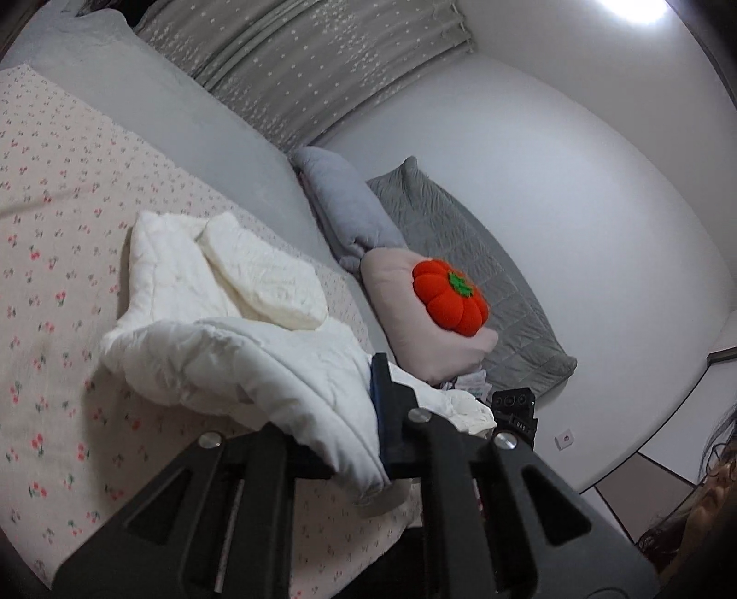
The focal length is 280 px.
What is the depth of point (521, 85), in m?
1.575
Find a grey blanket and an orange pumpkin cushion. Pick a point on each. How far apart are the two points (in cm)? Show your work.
Grey blanket: pixel (436, 225), depth: about 158.8 cm
Orange pumpkin cushion: pixel (456, 306), depth: about 95.4 cm
Difference across the image: about 46.3 cm
Depth difference = 158.8 - 95.4 = 63.4 cm
Total distance = sqrt(difference across the image^2 + depth difference^2) = sqrt(46.3^2 + 63.4^2) = 78.5 cm
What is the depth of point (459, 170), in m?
1.715
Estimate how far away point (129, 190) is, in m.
0.298
